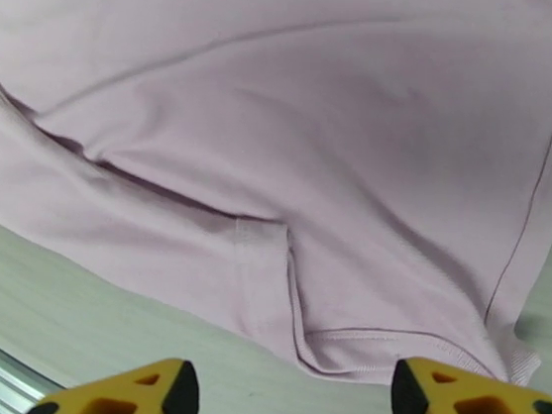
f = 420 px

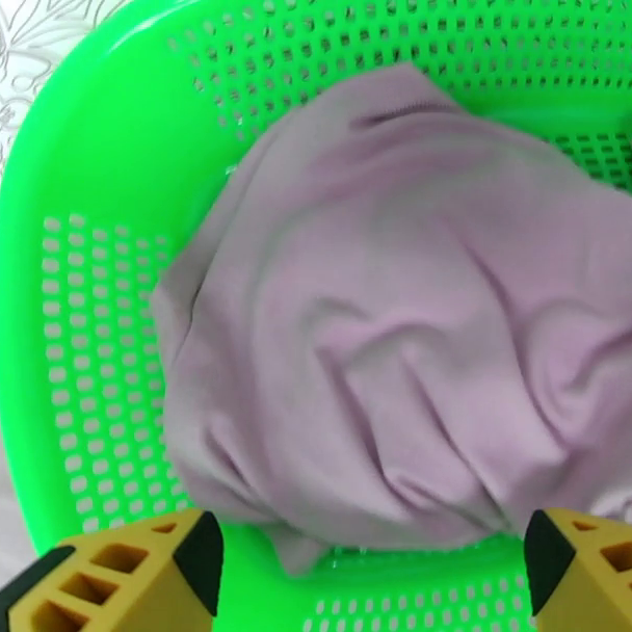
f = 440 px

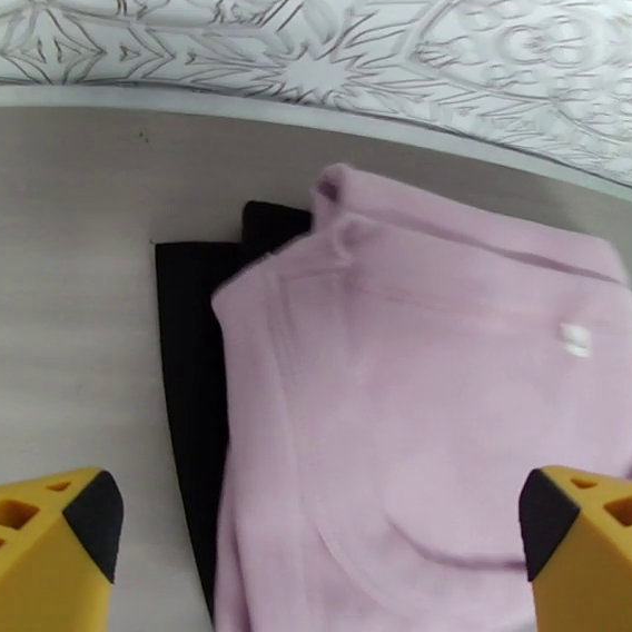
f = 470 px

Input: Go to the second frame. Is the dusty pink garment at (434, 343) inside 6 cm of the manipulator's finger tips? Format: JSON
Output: {"value": false}
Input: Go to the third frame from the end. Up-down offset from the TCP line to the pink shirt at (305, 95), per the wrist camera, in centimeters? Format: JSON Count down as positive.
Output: {"down_cm": -2.4}
